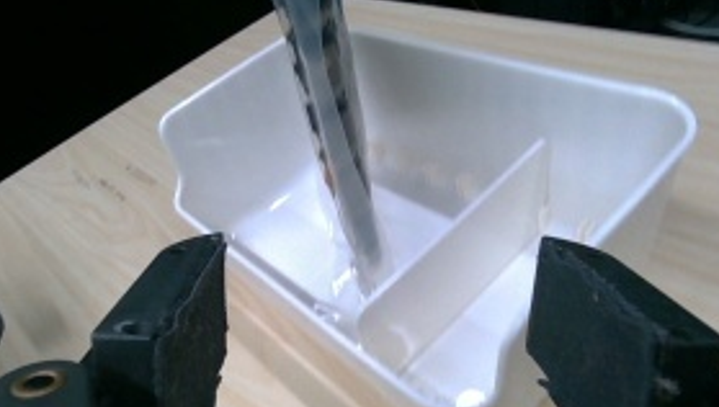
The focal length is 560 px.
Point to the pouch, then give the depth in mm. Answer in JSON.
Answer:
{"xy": [325, 88], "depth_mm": 188}

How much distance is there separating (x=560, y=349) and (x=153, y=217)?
36.0cm

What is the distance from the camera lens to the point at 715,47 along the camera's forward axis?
0.39 metres

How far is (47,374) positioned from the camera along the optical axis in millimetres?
63

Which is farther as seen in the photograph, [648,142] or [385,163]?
[385,163]

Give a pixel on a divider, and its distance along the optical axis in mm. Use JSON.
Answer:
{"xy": [462, 258], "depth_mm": 248}

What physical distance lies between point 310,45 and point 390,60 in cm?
14.4

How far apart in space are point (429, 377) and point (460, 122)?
133 millimetres

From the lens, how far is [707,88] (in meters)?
0.36

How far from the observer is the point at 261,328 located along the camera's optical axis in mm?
298

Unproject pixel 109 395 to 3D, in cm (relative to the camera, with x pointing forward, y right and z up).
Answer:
(6.5, -3.0, -2.3)

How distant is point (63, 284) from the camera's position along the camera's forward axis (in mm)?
368

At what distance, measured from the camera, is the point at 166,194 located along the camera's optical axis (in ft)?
1.37

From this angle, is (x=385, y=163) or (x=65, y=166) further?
(x=65, y=166)

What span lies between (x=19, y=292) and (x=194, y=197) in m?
0.16

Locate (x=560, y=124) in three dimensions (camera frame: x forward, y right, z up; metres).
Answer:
(0.255, 0.088, 0.034)

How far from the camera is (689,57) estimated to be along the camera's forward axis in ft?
1.28

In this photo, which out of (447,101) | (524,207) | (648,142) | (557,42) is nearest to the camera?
(648,142)

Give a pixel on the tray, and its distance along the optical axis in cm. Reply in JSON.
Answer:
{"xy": [630, 117], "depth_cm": 23.1}

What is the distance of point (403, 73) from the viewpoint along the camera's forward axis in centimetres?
31.5
